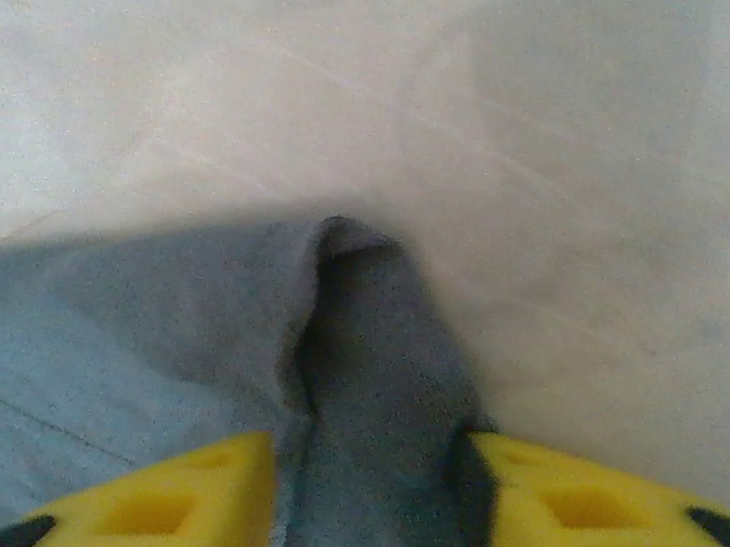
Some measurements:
What's the camera's distance to the surface at (308, 532)? -> The depth of the surface at (308, 532) is 4.0 inches.
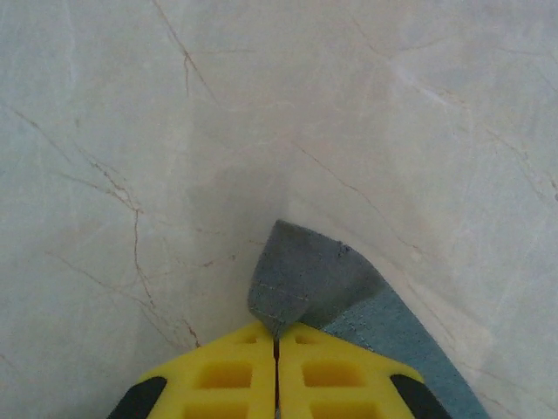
What's the camera's distance to the surface at (159, 362)? -> The depth of the surface at (159, 362) is 3.6 inches.
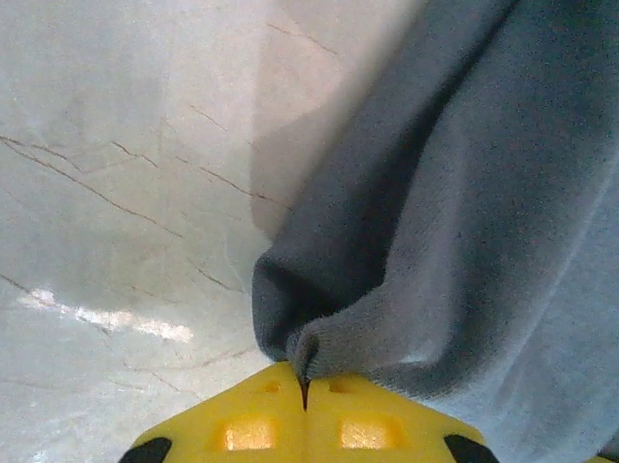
What's the camera's distance to the surface at (261, 232)? -> The depth of the surface at (261, 232) is 4.1 inches.
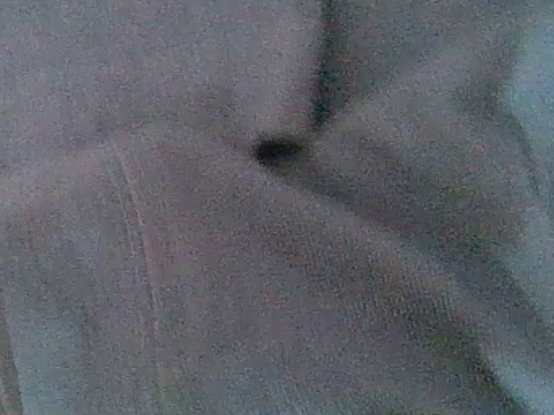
What's the camera's distance to the surface at (68, 271)? -> The depth of the surface at (68, 271) is 3.9 inches.
